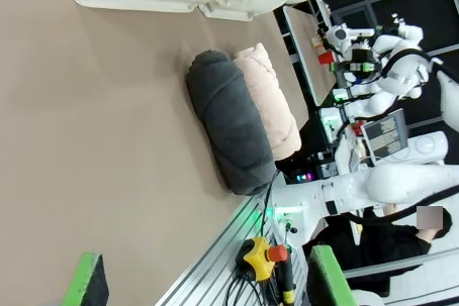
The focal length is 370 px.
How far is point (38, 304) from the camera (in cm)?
23.9
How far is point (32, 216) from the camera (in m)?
0.257
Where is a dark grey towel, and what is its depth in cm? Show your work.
Position in the image: (223, 105)
Edge pixels: (207, 132), (257, 112)
Size in pixels = sqrt((257 - 207)^2 + (132 - 112)^2) = 54 px
Real size ≈ 7.5 cm
Distance from the camera = focal length * real size / size in pixels = 370 * 7.5 / 54 = 51.4 cm
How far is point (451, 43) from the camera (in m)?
3.457
